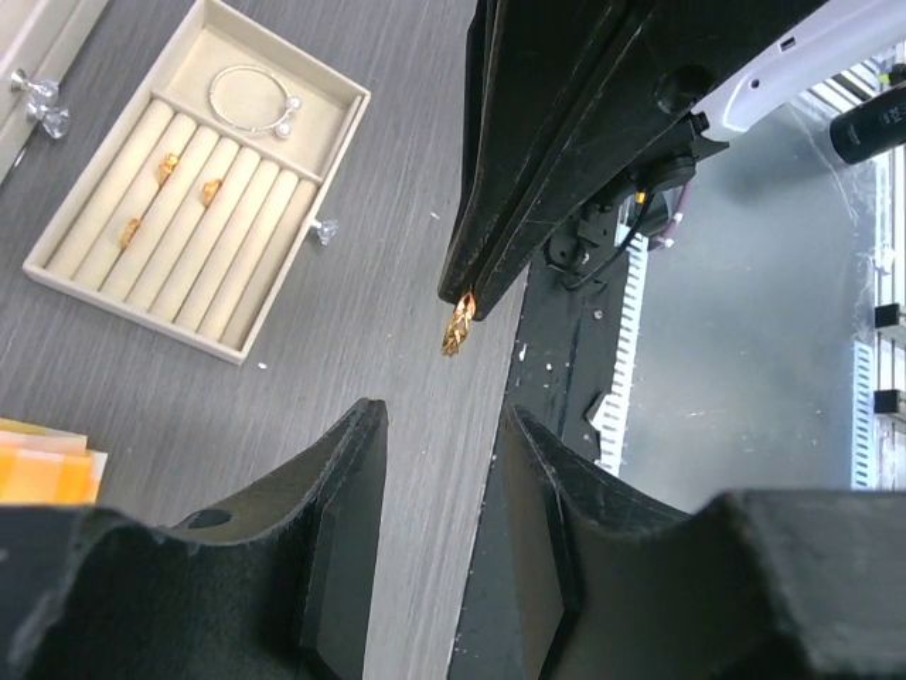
Can you tell if your hand is to the right of the beige tray located at column 215, row 38? Yes or no?
=> Yes.
The little crystal knob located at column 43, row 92 doesn't move. Which way, right or left, does the beige tray located at column 215, row 38 need to travel in the image to reach it?
=> Left.
Is 60cm forward too far, in the sense that the gripper's fingertips would go past the beige tray located at column 215, row 38? Yes or no?
=> Yes.
